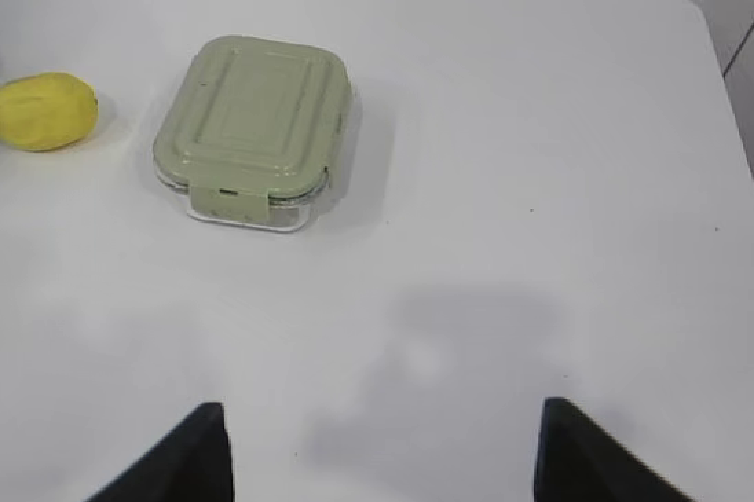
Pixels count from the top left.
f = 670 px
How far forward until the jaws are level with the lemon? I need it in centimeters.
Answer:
The forward offset of the lemon from the gripper's fingertips along the gripper's axis is 35.4 centimetres.
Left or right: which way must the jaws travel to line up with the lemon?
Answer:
In this image, the lemon sits on the gripper's left.
